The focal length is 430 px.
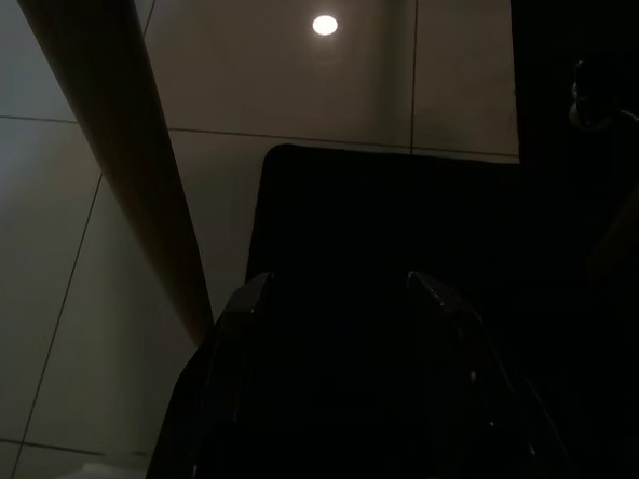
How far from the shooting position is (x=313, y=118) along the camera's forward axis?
0.879 metres

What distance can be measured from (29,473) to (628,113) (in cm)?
116.2

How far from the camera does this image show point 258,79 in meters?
0.914

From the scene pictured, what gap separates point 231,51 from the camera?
0.940 metres

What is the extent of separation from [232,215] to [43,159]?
1.359 feet

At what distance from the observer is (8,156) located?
862mm

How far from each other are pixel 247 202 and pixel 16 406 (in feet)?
1.680

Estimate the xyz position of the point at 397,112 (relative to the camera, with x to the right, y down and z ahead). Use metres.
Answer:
(0.157, -0.257, 0.882)

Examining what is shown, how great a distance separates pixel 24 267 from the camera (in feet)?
2.573

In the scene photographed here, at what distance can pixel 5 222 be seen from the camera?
2.671 feet

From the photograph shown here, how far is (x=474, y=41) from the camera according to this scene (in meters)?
0.942

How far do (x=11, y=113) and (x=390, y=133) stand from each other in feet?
2.603

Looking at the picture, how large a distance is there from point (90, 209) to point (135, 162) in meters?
0.647

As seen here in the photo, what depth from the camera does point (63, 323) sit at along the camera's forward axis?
0.751 meters

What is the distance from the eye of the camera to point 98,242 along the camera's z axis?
802 millimetres

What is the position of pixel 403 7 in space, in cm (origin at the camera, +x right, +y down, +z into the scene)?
(18.8, -52.7, 98.1)

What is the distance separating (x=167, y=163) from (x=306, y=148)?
0.581 metres

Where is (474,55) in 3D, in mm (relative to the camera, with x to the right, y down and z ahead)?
(329, -393, 929)
